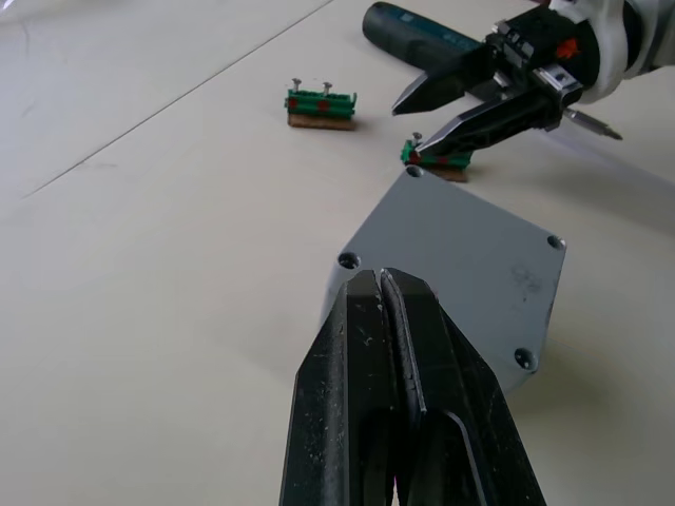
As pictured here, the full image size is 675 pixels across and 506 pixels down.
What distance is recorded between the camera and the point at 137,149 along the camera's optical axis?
25.0 centimetres

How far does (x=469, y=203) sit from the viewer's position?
178 mm

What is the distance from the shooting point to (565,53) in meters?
0.234

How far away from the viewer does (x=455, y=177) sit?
0.896 ft

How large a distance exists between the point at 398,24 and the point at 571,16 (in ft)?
0.502

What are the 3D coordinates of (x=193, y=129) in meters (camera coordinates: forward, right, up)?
(0.269, -0.094, 0.080)

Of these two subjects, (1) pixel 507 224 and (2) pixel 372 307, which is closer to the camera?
(2) pixel 372 307

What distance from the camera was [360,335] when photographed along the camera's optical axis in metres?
0.067

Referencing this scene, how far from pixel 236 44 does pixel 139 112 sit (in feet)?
0.385

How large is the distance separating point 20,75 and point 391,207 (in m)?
0.273

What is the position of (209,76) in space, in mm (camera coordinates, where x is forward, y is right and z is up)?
(308, -96, 132)

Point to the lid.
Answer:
[464, 265]

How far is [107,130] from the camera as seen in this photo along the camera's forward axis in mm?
255

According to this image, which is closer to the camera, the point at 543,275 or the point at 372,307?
the point at 372,307

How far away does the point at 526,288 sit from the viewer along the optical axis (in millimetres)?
157

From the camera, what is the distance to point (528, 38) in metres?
0.234

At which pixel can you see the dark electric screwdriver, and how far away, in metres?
(421, 37), 0.346 metres

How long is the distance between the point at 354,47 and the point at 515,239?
0.905 feet

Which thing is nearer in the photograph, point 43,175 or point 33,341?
point 33,341
